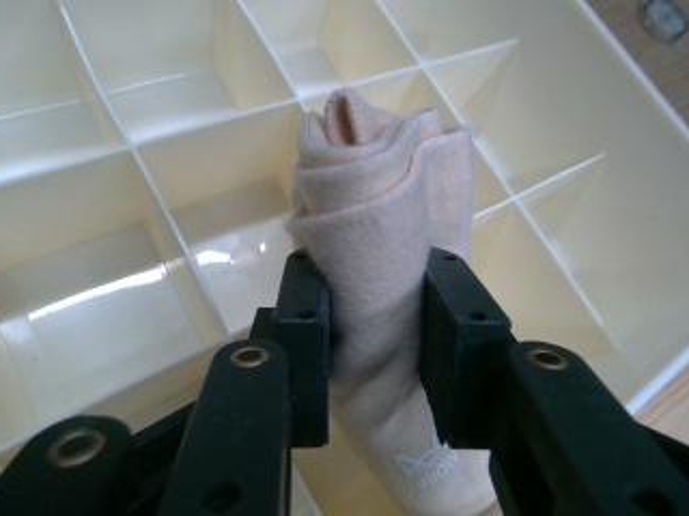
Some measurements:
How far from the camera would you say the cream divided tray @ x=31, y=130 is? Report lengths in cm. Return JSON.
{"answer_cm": 17.2}
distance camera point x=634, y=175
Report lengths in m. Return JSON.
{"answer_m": 0.191}
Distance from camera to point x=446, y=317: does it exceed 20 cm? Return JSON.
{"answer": false}
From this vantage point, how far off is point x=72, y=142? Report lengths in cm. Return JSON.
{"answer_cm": 17.5}
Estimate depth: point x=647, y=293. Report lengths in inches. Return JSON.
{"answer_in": 7.6}
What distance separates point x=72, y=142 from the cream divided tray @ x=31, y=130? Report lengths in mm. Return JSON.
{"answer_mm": 15}
